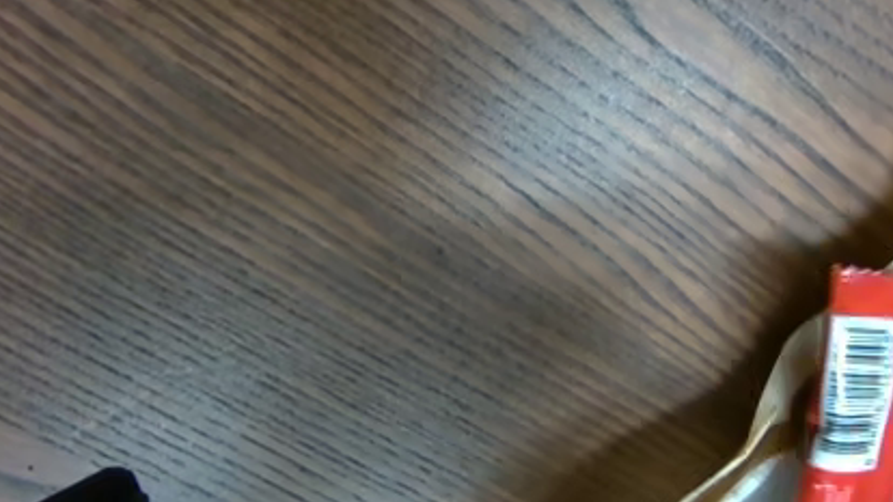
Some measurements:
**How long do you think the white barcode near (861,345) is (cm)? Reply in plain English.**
The estimate for the length of the white barcode near (861,345) is 3.3 centimeters.

